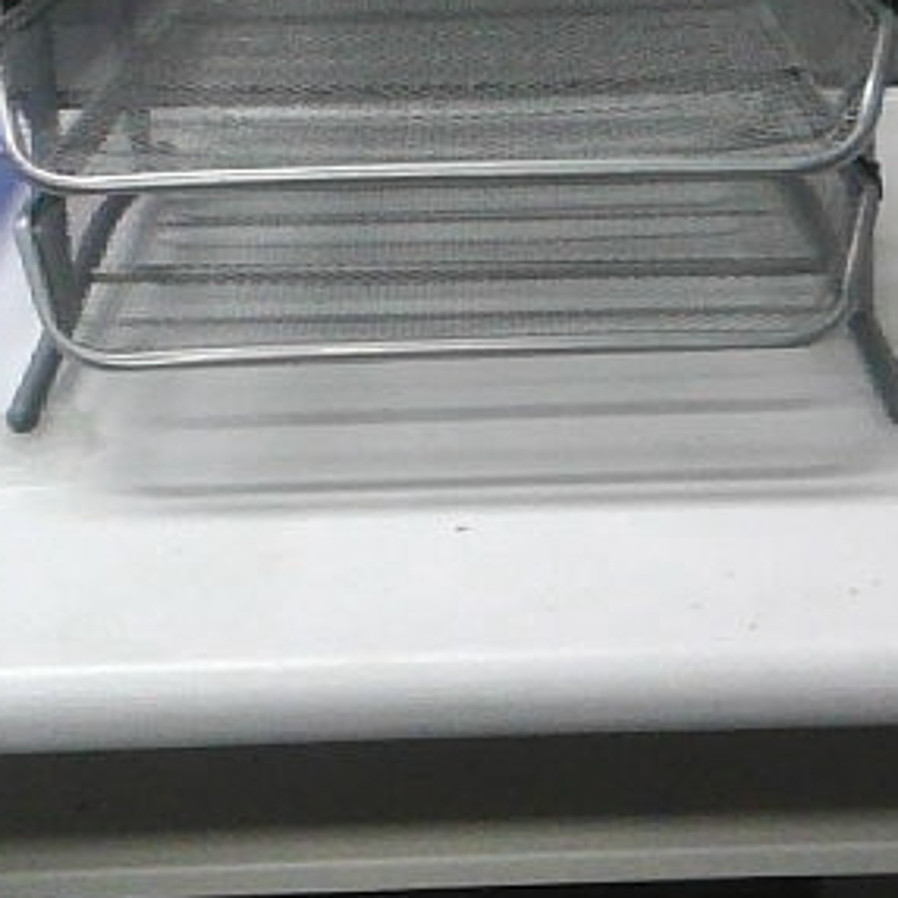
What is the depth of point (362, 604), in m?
0.414
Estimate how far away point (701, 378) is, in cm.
53.2
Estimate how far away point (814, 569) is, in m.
0.424
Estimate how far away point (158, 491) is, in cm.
47.0
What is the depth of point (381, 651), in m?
0.396
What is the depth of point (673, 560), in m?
0.430
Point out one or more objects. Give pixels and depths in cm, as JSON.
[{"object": "bottom silver mesh tray", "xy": [92, 287], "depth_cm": 48.9}]
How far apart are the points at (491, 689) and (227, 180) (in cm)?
15.5
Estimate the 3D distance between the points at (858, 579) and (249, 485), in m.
0.184
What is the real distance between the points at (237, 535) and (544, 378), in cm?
13.2
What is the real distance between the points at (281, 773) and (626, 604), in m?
0.241
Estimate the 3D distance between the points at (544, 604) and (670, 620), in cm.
3.4
